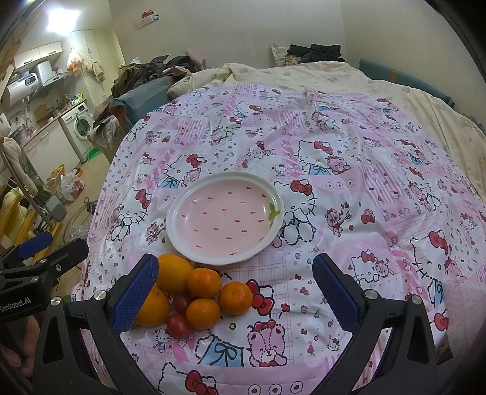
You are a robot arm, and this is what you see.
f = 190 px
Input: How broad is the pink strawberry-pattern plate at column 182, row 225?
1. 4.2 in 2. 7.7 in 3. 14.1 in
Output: 2.
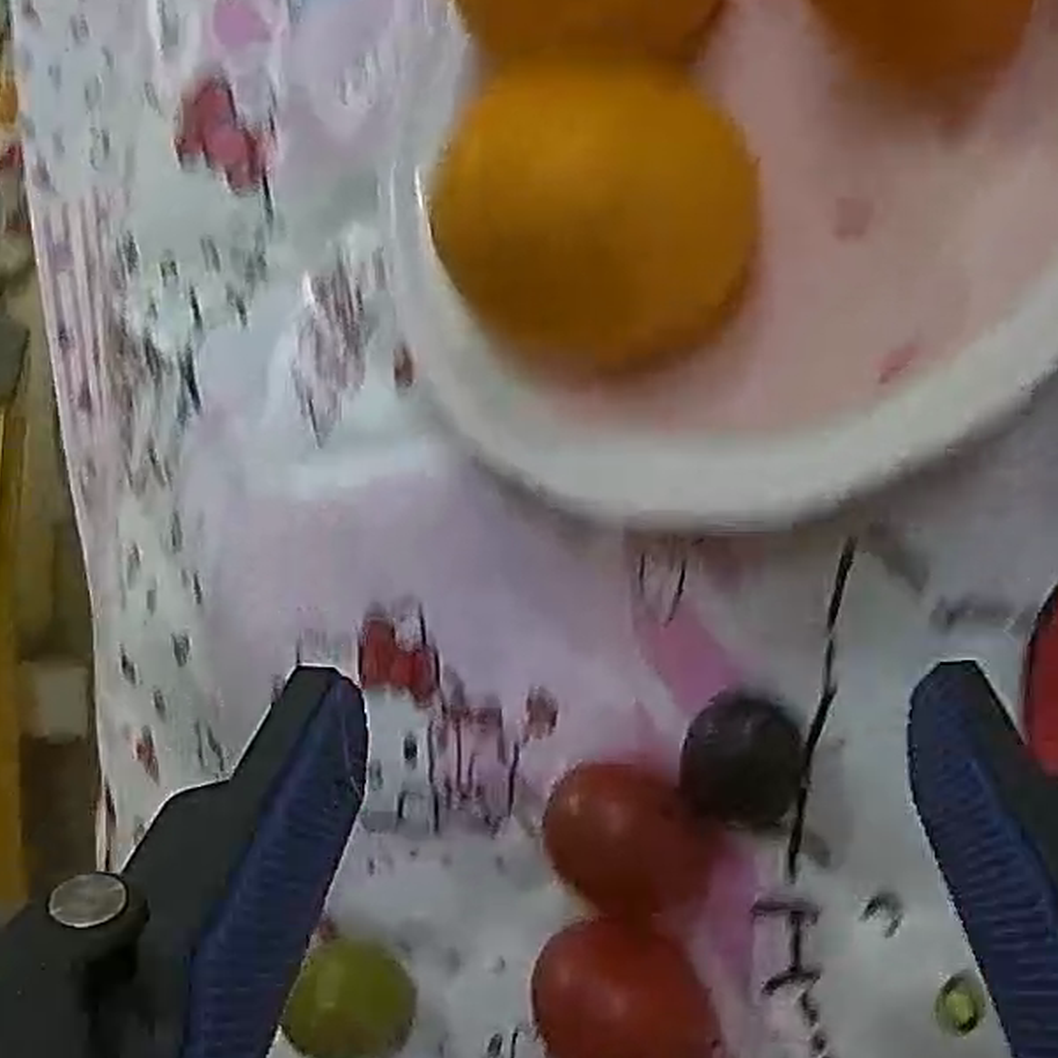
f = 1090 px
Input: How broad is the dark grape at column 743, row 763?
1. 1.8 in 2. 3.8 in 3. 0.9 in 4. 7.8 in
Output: 3.
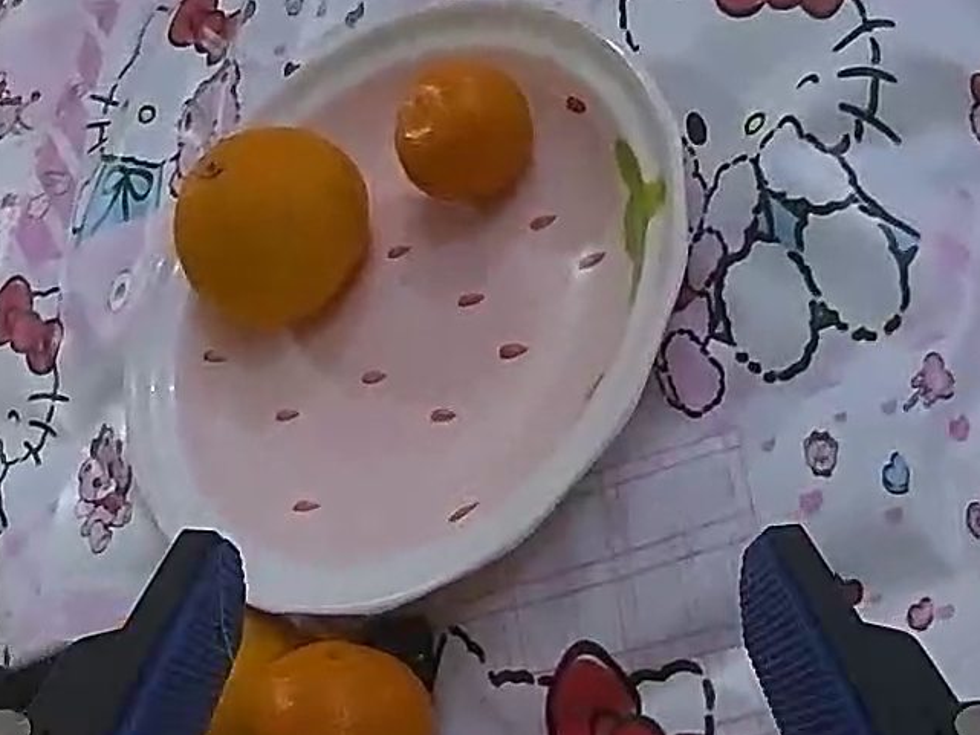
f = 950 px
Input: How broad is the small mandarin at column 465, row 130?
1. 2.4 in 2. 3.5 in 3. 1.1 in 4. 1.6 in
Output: 4.
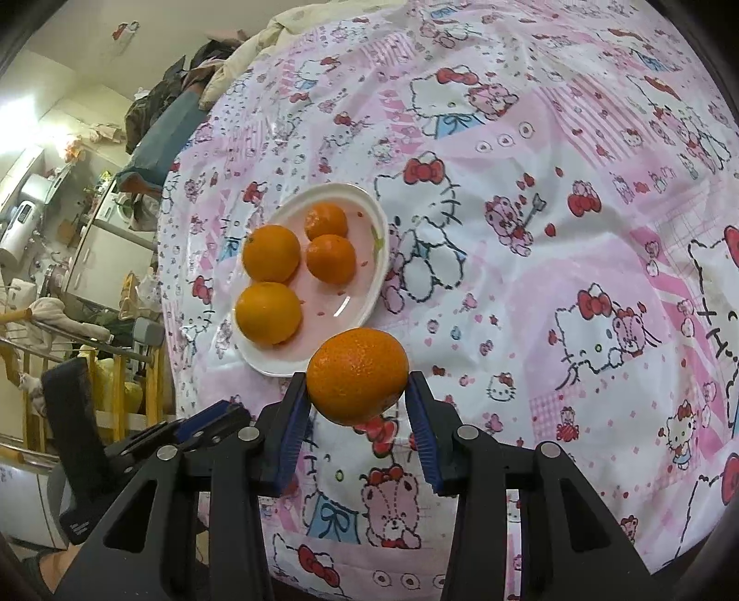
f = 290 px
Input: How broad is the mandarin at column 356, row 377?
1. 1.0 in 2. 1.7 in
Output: 2.
